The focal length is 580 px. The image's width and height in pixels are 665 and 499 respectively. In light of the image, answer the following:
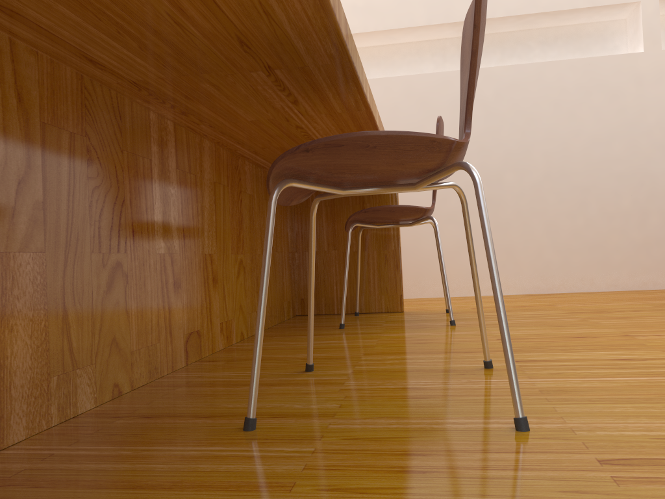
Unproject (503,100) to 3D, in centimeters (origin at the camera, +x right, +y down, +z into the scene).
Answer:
(90, -79, 304)

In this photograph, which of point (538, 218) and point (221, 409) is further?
point (538, 218)

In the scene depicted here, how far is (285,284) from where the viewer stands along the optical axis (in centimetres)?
227

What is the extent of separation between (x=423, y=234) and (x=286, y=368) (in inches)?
78.0

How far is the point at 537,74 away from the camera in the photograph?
3011mm

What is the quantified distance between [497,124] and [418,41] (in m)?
0.72

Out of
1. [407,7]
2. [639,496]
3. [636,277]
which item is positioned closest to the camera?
[639,496]

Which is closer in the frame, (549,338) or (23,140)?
(23,140)

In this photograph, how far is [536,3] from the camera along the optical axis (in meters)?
3.01

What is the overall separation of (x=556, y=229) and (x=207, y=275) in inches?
83.7

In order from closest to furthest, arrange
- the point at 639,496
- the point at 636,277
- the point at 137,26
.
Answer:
1. the point at 639,496
2. the point at 137,26
3. the point at 636,277

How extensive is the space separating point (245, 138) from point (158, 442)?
0.94m

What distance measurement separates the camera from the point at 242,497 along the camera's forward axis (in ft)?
1.83

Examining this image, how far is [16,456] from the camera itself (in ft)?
2.36

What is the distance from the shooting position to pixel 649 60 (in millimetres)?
2922

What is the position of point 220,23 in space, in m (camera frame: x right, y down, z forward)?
(-0.15, -0.31, 0.79)

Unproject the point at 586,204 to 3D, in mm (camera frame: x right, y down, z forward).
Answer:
(1305, -229, 2963)

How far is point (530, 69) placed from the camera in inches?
119

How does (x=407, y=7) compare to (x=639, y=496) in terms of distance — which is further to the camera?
(x=407, y=7)

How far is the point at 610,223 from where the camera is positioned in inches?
116

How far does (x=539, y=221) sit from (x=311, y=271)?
2171 millimetres

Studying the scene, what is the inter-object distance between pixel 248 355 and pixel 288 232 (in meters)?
0.99

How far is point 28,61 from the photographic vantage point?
2.75 feet
